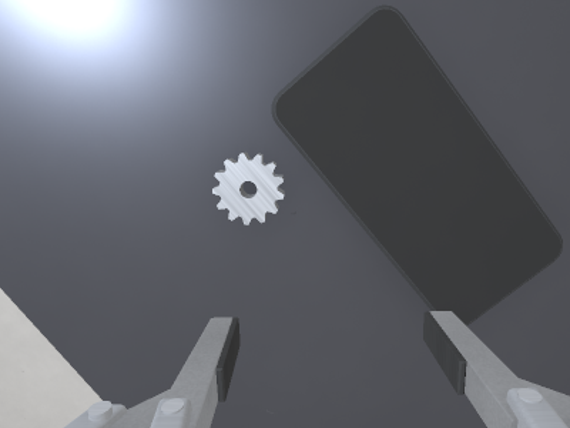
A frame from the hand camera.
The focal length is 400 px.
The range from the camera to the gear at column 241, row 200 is 18.6 centimetres.
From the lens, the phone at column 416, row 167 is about 18.6 centimetres away.
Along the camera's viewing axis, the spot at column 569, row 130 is 19.0 centimetres out.
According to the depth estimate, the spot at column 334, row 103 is 18.2 centimetres from the camera.
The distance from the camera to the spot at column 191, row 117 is 19.2 centimetres.
